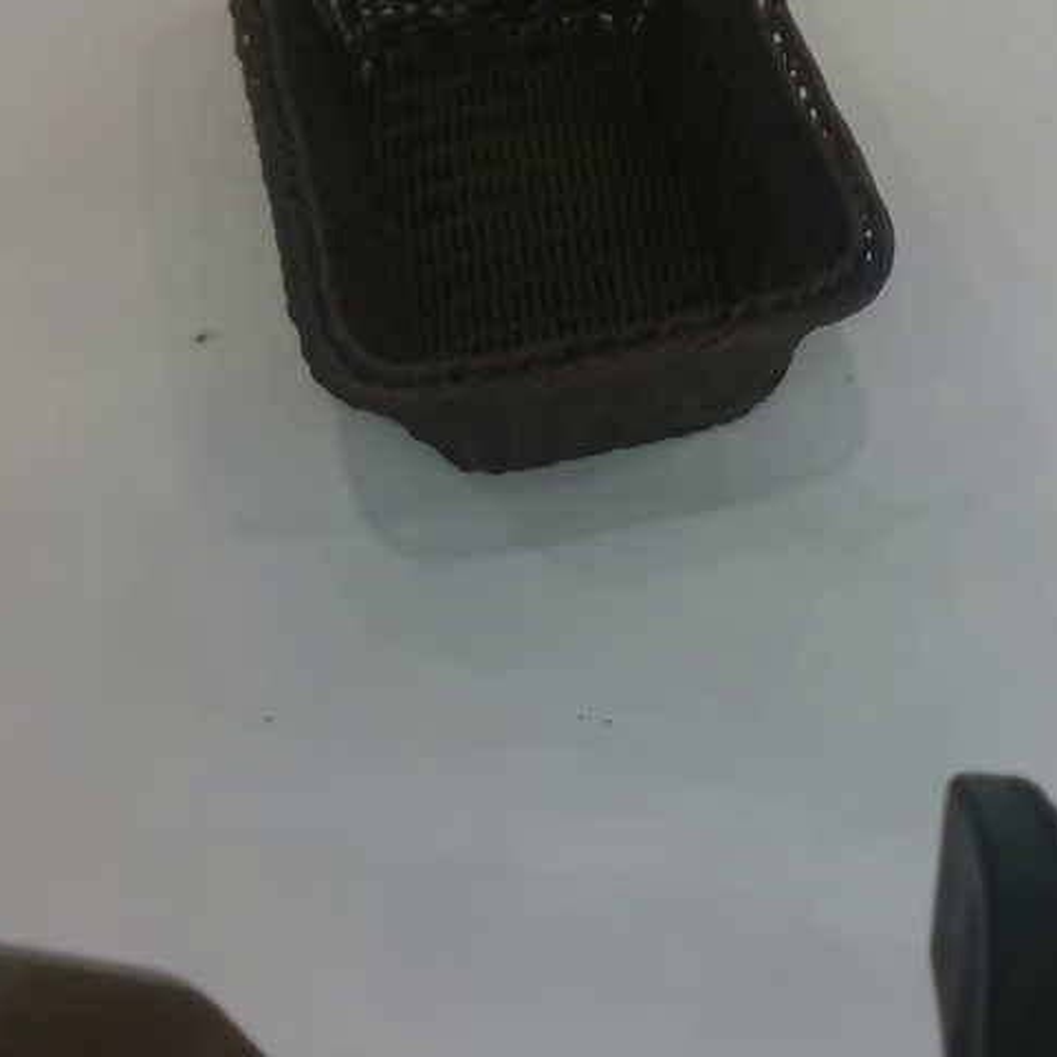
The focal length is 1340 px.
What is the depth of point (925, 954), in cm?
42.4
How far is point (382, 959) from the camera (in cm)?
42.3
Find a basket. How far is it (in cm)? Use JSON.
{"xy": [571, 221], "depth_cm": 57.5}
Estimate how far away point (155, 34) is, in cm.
64.9
